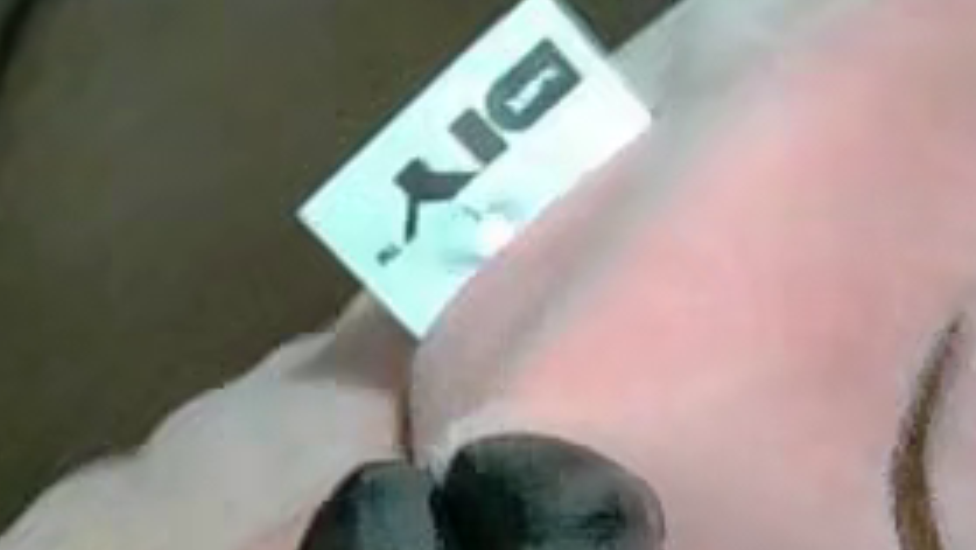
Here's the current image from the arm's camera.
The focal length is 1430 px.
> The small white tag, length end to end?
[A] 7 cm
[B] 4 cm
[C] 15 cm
[B]
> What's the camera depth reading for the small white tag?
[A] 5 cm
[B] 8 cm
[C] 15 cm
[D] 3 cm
[C]
